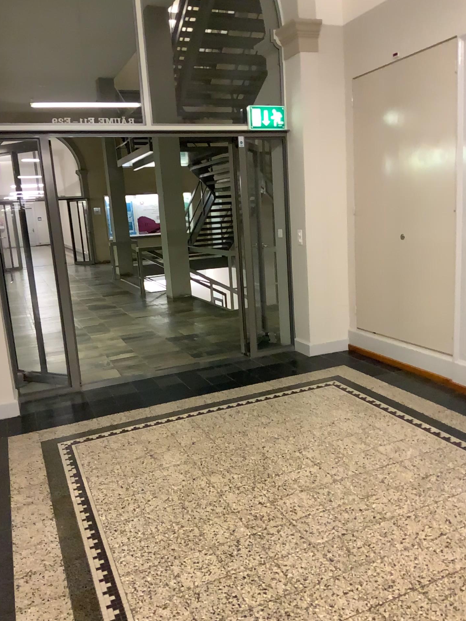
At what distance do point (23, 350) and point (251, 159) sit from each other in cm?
268

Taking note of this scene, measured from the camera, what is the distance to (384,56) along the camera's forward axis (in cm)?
421

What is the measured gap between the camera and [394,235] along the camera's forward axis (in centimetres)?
442

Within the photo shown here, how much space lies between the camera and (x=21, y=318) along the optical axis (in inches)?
170

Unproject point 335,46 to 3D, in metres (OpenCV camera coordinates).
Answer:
(0.92, -2.37, 4.64)

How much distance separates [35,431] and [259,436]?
5.17 ft

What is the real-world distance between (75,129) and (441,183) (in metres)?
2.85

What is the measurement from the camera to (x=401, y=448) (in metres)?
3.06

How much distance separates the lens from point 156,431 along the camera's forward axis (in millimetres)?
3545

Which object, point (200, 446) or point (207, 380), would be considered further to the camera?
point (207, 380)

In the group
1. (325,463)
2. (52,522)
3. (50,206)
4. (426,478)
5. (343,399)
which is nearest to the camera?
(52,522)

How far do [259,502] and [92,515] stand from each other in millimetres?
826

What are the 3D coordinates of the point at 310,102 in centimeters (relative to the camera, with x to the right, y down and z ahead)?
(70, -186, 464)

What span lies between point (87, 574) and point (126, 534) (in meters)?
0.27

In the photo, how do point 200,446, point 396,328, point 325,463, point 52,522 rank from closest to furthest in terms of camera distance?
point 52,522
point 325,463
point 200,446
point 396,328

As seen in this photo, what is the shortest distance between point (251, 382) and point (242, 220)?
1.55 meters

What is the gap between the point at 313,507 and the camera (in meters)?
2.53

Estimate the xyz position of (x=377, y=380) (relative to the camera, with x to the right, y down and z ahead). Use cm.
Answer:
(118, 57, 426)

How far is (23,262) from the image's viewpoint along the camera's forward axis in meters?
4.23

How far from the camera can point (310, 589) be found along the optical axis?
2.02m

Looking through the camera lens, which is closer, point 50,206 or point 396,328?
point 50,206

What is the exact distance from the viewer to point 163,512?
8.42ft

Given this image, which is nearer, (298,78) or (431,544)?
(431,544)
